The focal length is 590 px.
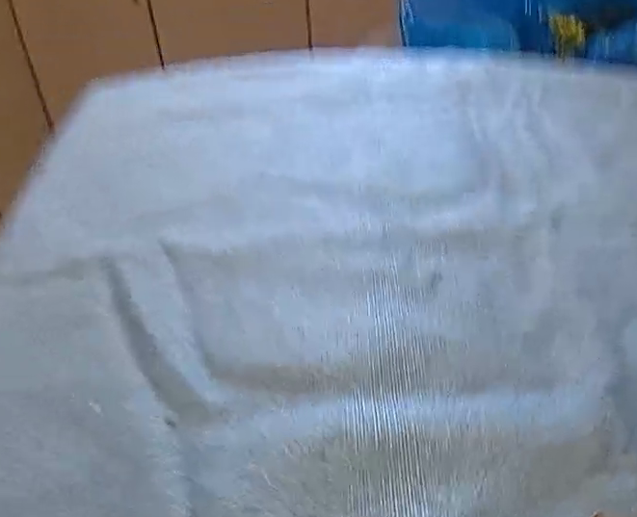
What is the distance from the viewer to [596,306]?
249mm

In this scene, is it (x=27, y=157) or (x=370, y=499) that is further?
(x=27, y=157)

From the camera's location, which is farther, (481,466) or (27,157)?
(27,157)

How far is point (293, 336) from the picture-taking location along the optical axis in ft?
0.801

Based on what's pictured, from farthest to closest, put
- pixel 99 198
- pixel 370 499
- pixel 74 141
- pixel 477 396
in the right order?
pixel 74 141
pixel 99 198
pixel 477 396
pixel 370 499

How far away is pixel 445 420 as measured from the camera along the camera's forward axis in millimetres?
210

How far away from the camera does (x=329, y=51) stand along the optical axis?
4.588ft

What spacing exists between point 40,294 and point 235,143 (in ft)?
0.491

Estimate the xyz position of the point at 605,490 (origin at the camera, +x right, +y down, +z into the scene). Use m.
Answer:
(0.104, 0.079, 0.183)

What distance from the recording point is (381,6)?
4.313 ft

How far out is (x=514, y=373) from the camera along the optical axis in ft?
0.735

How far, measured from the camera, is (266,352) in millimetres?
239

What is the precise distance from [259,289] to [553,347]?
131 mm

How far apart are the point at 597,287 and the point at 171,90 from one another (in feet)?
1.082

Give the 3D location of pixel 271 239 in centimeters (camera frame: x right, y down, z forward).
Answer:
(-2.3, -1.0, 29.2)

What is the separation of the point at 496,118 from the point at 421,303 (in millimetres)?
182

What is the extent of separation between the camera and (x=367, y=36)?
136.9 centimetres

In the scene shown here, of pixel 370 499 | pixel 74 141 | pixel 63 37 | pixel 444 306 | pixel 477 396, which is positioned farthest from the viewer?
pixel 63 37

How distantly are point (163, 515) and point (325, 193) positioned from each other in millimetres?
188

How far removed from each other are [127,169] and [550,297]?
254 millimetres

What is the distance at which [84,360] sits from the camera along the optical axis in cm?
24.3

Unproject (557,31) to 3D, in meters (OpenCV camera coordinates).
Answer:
(0.304, -0.324, 0.714)

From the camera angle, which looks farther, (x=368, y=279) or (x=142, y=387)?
(x=368, y=279)
